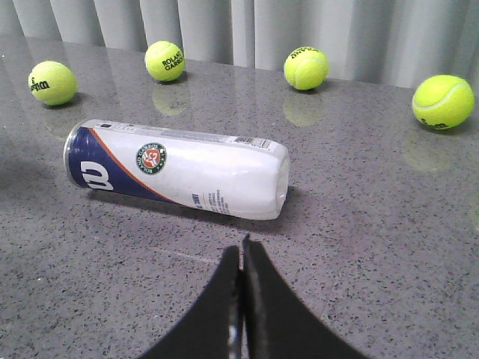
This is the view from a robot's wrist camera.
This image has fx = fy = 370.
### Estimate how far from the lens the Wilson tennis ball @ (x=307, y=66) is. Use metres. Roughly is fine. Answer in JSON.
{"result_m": 0.56}

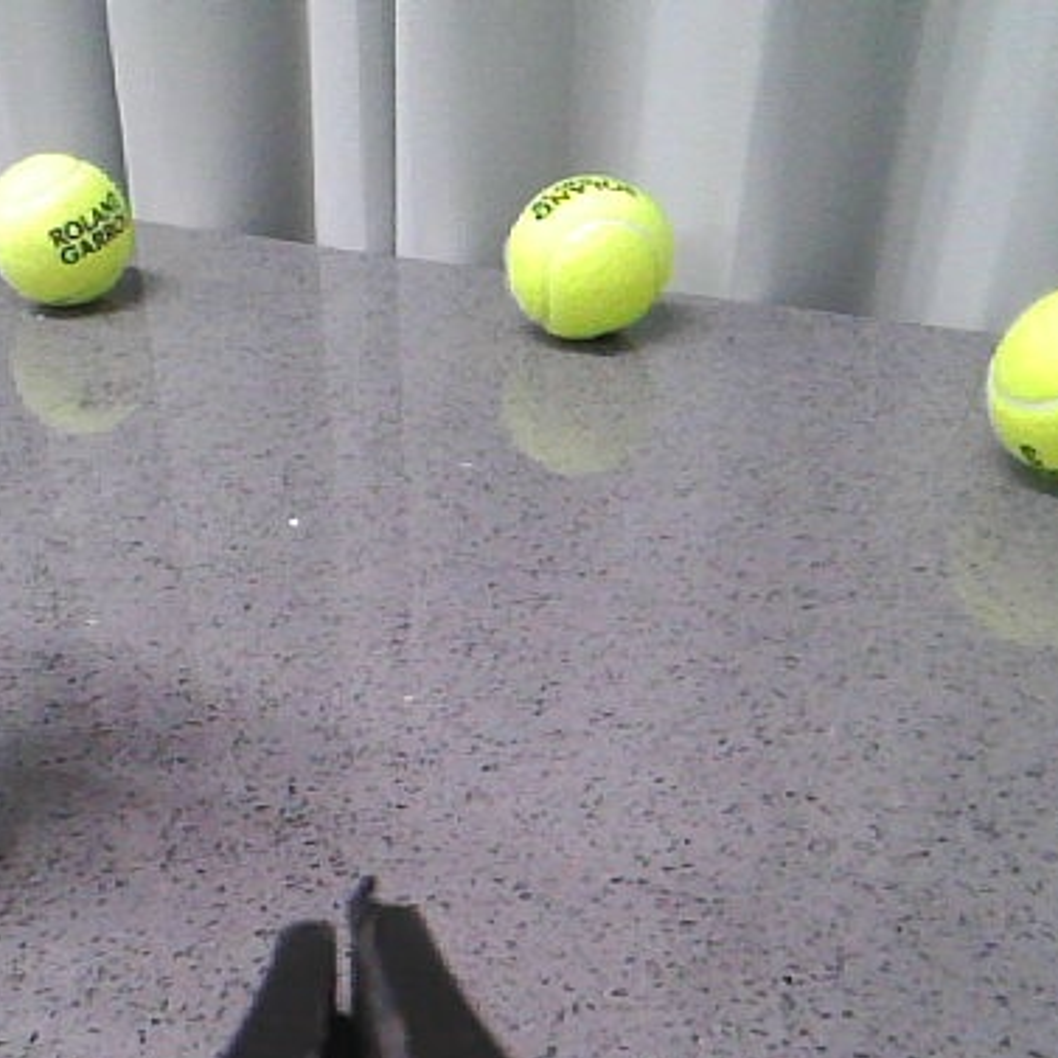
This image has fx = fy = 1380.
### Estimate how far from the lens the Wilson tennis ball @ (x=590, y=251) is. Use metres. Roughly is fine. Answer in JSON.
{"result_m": 0.56}

